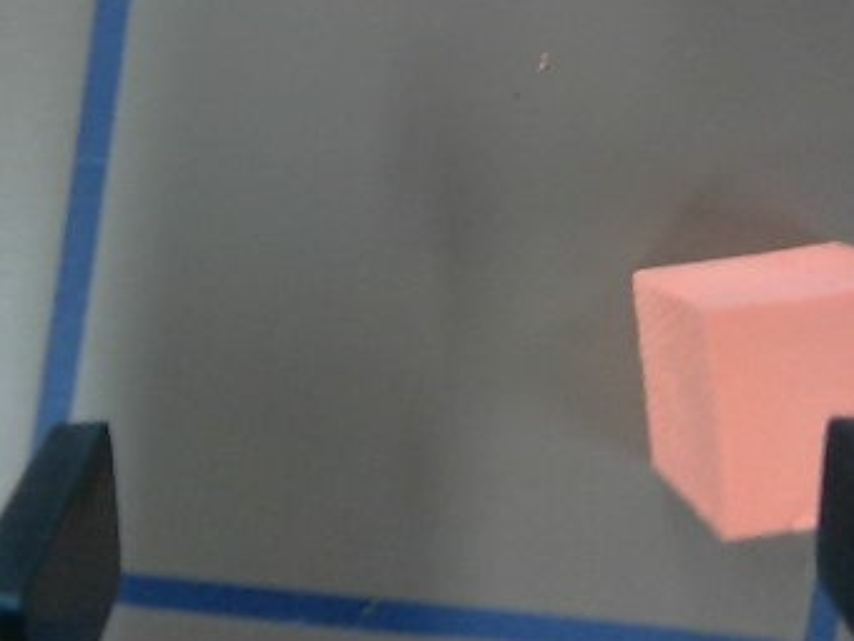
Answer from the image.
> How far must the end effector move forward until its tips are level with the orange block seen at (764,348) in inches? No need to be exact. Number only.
5
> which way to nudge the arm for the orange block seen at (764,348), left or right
right
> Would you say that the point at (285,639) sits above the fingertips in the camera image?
no
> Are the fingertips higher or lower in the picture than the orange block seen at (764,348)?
lower
